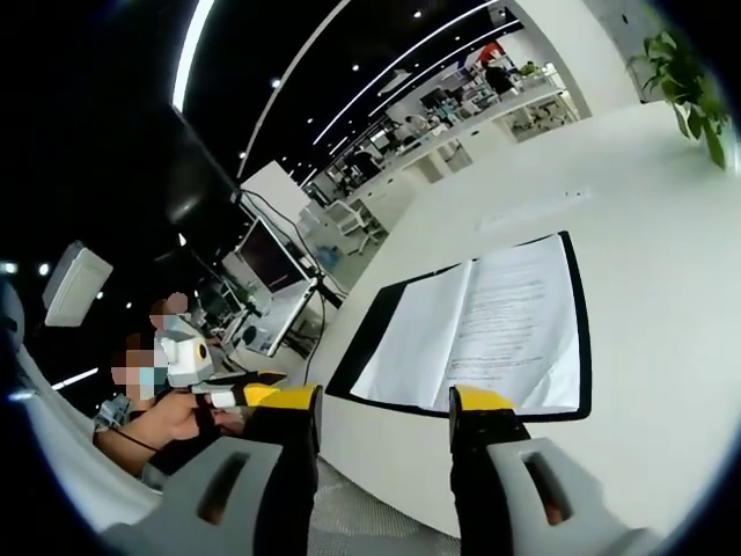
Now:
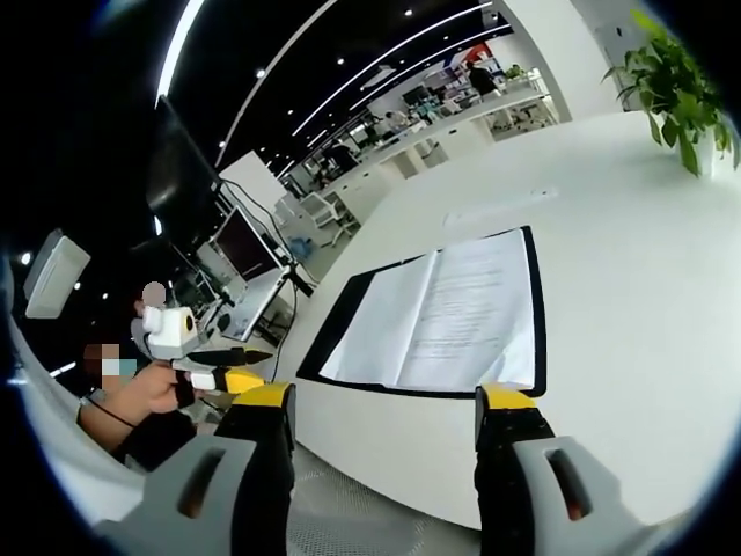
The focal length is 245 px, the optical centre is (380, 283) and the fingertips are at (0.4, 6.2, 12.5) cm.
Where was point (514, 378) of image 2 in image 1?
[560, 402]
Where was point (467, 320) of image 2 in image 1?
[508, 337]
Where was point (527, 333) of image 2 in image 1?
[572, 350]
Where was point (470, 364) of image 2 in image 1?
[513, 386]
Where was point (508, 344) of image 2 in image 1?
[554, 364]
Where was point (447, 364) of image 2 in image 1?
[488, 385]
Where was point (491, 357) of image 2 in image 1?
[535, 378]
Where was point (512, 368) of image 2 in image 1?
[558, 391]
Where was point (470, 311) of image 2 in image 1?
[511, 326]
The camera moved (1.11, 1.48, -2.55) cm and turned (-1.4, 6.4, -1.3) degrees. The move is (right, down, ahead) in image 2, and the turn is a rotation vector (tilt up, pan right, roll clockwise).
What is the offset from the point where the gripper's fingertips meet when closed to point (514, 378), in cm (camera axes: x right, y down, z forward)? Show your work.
Match in image 1: (560, 402)
Lens distortion: too large to triangulate
Depth by eye ~ 22.3 cm
Right of the camera ~ 14.6 cm
Down from the camera ~ 10.4 cm
Offset = (right, down, depth) - fingertips = (14.6, 10.4, 22.3) - (0.4, 6.2, 12.5) = (14.2, 4.2, 9.8) cm
Between the fingers? no
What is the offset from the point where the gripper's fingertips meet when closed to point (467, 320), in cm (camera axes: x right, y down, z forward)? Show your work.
Match in image 1: (508, 337)
Lens distortion: too large to triangulate
Depth by eye ~ 32.9 cm
Right of the camera ~ 12.3 cm
Down from the camera ~ 5.2 cm
Offset = (right, down, depth) - fingertips = (12.3, 5.2, 32.9) - (0.4, 6.2, 12.5) = (11.9, -1.0, 20.4) cm
Between the fingers? no
